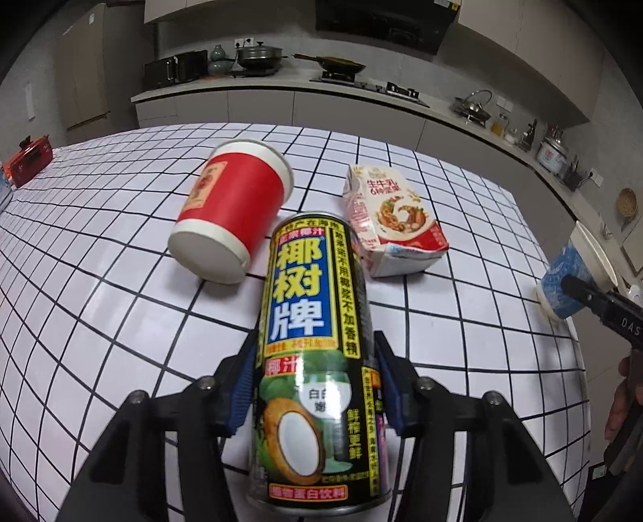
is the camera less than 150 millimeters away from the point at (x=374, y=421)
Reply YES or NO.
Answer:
YES
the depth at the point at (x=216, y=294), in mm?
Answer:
The point at (x=216, y=294) sits about 150 millimeters away.
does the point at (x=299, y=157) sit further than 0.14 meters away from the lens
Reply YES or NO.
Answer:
YES
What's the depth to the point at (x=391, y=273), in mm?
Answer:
Its depth is about 170 millimeters.
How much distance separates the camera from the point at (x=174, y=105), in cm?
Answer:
121.2 centimeters from the camera.
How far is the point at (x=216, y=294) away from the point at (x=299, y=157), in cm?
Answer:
Roughly 21.1 centimeters in a straight line.
